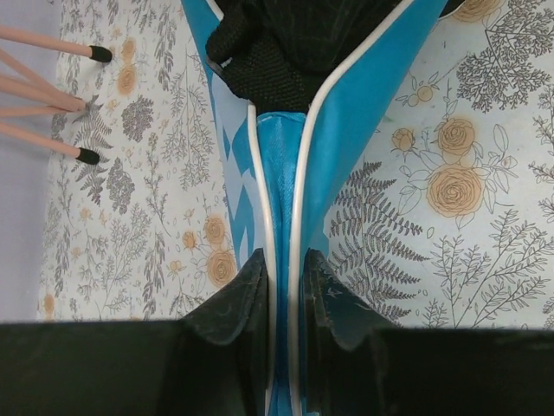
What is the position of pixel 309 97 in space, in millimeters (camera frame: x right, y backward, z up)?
(10, -116, 34)

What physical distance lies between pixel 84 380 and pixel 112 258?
1.662 feet

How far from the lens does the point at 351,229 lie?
31.5 cm

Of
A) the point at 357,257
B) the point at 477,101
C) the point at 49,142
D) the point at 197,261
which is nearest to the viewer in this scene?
the point at 477,101

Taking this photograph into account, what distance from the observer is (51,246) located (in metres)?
0.579

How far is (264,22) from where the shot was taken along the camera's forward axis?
0.115m

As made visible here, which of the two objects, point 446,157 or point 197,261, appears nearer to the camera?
point 446,157

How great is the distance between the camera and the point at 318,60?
0.112 m

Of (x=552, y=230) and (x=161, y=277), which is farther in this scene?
(x=161, y=277)

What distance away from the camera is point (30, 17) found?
0.581 meters

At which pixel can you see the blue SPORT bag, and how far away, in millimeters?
[356, 96], 119 millimeters

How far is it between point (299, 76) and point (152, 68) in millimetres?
412

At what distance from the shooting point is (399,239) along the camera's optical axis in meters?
0.292

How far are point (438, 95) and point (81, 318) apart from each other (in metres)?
0.523

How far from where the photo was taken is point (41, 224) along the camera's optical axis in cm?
59.8

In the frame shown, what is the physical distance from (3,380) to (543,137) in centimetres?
30.1

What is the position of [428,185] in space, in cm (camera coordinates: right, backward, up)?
(11.8, -28.2, 1.8)

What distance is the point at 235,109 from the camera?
13.6cm
